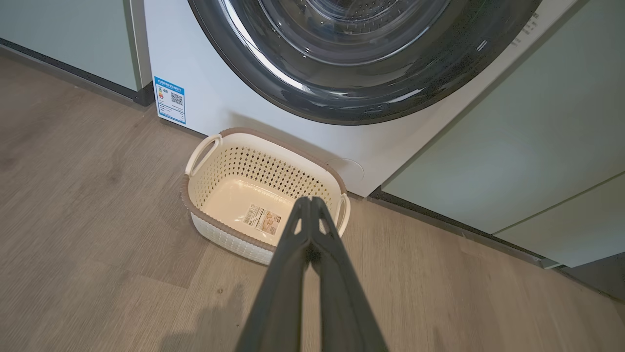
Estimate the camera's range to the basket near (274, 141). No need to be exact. Around 52cm
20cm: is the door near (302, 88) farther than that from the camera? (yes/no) Yes
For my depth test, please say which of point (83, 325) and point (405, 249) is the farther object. Point (405, 249)
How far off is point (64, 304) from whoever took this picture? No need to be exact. Around 36cm
